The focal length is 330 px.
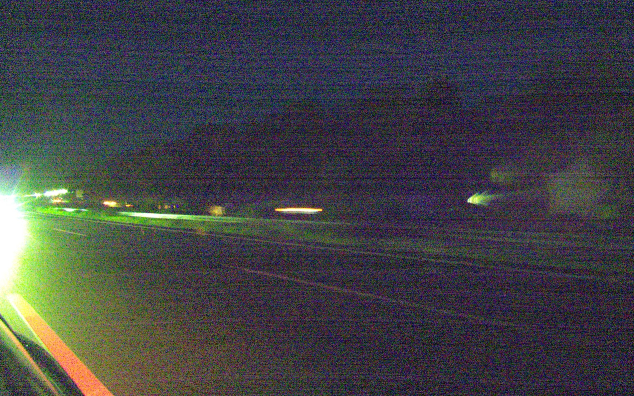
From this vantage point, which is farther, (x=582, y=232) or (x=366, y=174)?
(x=366, y=174)

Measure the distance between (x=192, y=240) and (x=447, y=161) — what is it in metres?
27.4

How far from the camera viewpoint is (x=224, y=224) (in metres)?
17.9

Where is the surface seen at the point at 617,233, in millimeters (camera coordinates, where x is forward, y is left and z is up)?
(8144, -7235, -821)

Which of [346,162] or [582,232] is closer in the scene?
[582,232]

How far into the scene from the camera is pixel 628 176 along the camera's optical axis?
84.4 ft

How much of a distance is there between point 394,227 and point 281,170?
1512 inches

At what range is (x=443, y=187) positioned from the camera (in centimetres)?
3400

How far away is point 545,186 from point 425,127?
40.6 feet

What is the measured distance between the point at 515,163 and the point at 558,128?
4.01 meters

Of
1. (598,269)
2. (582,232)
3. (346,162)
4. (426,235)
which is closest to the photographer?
(598,269)

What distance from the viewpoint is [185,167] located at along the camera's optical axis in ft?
234

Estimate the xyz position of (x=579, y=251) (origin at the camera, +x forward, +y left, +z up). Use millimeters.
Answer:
(8528, -6623, -1311)

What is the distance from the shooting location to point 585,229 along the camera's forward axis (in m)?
8.37

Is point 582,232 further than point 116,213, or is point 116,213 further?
point 116,213

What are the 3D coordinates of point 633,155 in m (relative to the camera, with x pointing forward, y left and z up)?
(24.70, -23.10, 3.04)

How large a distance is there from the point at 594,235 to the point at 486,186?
24722mm

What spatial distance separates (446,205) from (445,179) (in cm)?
484

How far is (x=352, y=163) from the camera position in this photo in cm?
4116

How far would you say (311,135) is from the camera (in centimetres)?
5087

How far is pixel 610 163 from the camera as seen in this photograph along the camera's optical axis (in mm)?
25439

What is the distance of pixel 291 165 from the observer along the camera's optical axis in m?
47.2

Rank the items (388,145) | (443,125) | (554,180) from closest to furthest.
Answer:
(554,180) < (443,125) < (388,145)
